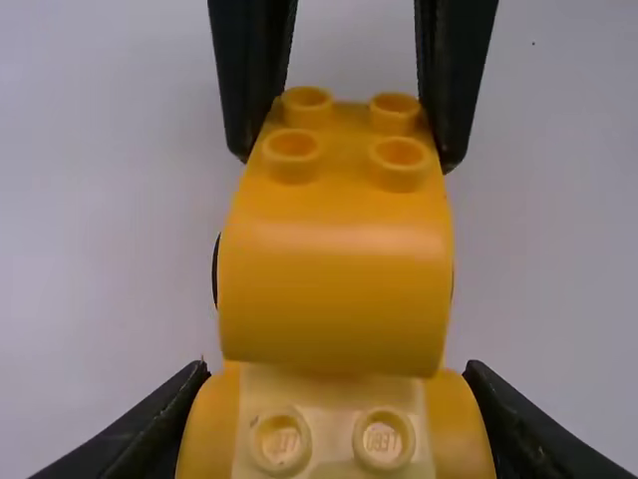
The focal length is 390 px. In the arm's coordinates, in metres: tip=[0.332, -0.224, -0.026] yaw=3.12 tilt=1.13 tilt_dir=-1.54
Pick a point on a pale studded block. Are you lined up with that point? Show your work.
Pale studded block: pixel (334, 439)
Spot straight below the gripper: (329, 384)
Gap right in the picture ≈ 0.003 m
Gap up in the picture ≈ -0.018 m
Picture right, in the arm's axes = (cos(yaw), sin(yaw)) = (cos(3.12), sin(3.12)) = (-1.000, 0.022)
Picture up, in the arm's axes = (-sin(yaw), cos(yaw)) = (-0.022, -1.000)
Move = gap right × picture right + gap up × picture up = 0.003 × (-1.000, 0.022) + (-0.018) × (-0.022, -1.000) = (-0.003, 0.018) m
New position = tip + move = (0.332, -0.224) + (-0.003, 0.018) = (0.329, -0.206) m
Length of the move = √((-0.003)² + 0.018²) = 0.018 m
Lined up (within 0.02 m)? 0.018 < 0.02, so yes
